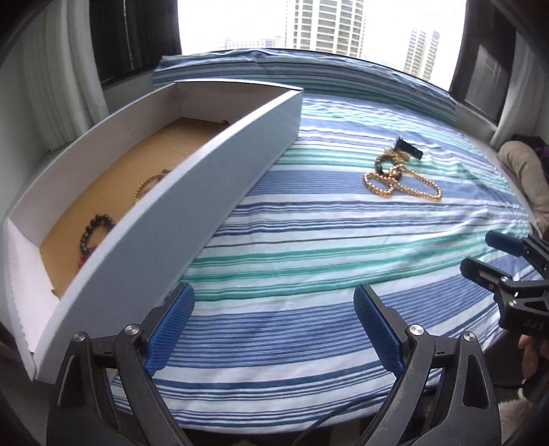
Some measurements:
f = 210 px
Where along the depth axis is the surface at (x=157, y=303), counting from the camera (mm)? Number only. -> 179
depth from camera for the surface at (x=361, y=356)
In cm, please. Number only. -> 16.0
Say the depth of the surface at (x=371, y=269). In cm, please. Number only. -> 21.7
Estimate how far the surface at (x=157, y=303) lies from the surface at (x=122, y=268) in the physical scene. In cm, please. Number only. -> 7.1
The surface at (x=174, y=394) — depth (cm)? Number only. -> 13.1
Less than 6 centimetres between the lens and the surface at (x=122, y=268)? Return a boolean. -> false
